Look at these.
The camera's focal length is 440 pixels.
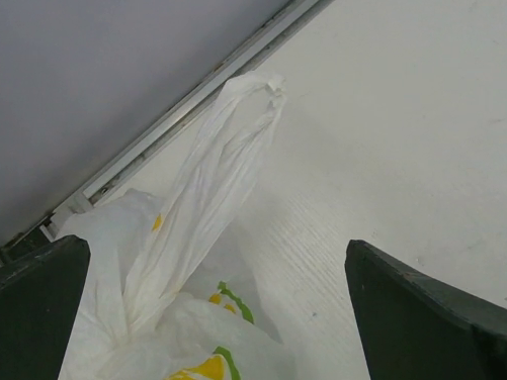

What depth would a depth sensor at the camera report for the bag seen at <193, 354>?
About 24.3 cm.
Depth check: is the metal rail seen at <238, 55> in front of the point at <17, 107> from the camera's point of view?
no
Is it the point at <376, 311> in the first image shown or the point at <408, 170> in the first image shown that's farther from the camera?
Probably the point at <408, 170> in the first image shown.
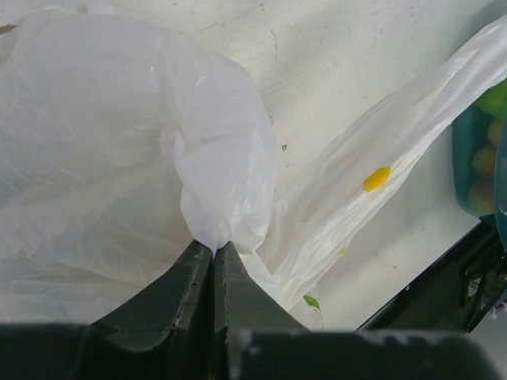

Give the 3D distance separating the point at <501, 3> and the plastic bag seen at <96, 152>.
It's about 41.4 cm.
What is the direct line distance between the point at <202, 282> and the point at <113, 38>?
Straight line: 14.4 cm.
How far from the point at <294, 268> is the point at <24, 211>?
It comes to 13.1 cm.
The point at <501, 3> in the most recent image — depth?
I'd say 42.7 cm.
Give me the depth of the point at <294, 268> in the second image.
Estimated at 16.4 cm.
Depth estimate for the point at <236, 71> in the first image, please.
About 43.4 cm from the camera.
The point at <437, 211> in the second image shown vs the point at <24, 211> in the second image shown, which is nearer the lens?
The point at <24, 211> in the second image shown is nearer.
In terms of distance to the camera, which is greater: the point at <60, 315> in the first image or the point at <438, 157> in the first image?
Farther: the point at <438, 157> in the first image
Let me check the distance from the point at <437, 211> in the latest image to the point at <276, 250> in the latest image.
About 35.5 cm, straight-line.
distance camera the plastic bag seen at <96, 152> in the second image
I'd estimate 20.0 cm.
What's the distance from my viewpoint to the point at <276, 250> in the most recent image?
16.6 cm.
